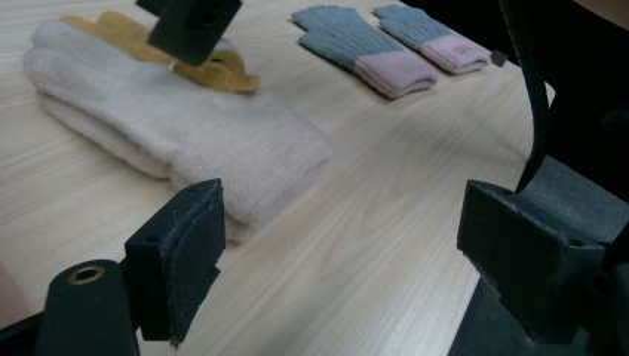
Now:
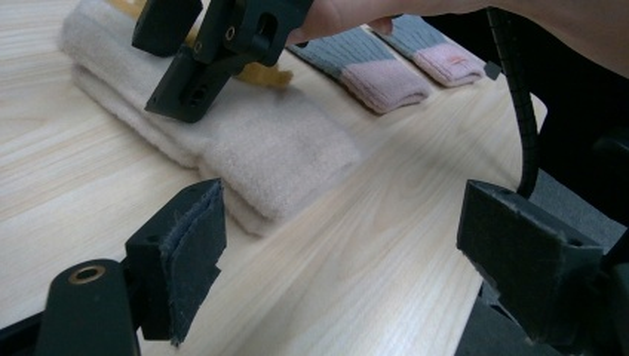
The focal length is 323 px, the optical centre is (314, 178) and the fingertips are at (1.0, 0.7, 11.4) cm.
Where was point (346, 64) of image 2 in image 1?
[358, 56]
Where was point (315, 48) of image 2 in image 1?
[329, 43]
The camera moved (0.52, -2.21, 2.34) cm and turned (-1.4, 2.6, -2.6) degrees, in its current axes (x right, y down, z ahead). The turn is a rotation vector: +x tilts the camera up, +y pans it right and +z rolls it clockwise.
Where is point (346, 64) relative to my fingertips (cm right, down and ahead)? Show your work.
In image 1: (358, 56)
Lens distortion: small
Without the rotation = (358, 56) rotated by (1.4, -2.6, 2.6) degrees = (349, 49)
Disparity in y = 49 - 64 = -15 px
Pixels from centre = 49 - 178 = -129 px
Depth = (focal length * move down - pixels from centre * move ahead) / disparity = (323 * (-2.21) - (-129) * 2.34) / (-15) = (-713.83 - (-301.86)) / (-15) = -411.97 / (-15) = 27.5 cm
Right of the camera = (x - centre x) * depth / focal length = (346 - 314) * 27.5 / 323 = 2.7 cm
Down from the camera = (y - centre y) * depth / focal length = (64 - 178) * 27.5 / 323 = -9.7 cm
Offset = (right, down, depth) - fingertips = (2.7, -9.7, 27.5) - (1.0, 0.7, 11.4) = (1.7, -10.4, 16.1) cm
If I closed now, would that point be between the fingertips? no
